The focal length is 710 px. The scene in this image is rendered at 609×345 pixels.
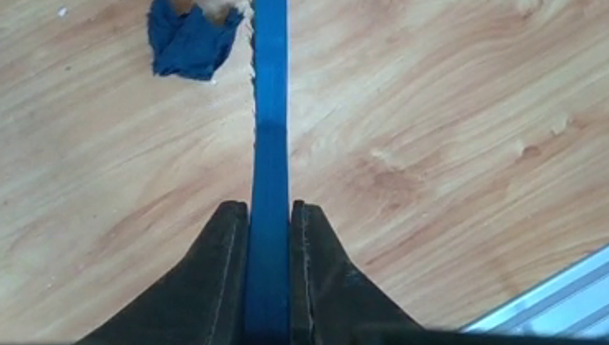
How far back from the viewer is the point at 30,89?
1.018 feet

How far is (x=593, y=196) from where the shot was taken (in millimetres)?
418

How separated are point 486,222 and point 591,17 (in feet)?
0.41

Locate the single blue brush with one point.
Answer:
(270, 73)

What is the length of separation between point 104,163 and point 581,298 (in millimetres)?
299

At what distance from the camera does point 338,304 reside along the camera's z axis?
0.09 meters

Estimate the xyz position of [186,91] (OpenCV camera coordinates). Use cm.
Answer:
(-5.6, -3.9, 33.0)

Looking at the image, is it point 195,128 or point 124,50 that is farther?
point 195,128

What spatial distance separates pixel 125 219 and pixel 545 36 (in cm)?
23.5

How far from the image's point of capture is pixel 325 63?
344mm

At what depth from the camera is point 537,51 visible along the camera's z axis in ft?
1.22

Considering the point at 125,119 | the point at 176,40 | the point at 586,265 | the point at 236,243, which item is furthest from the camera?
the point at 586,265

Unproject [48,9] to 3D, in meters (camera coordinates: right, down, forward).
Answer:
(-0.112, -0.072, 0.299)

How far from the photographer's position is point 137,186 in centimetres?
34.2

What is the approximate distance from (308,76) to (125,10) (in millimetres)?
93

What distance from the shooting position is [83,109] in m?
0.32

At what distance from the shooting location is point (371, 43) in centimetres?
34.6

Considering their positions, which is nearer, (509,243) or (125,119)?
(125,119)
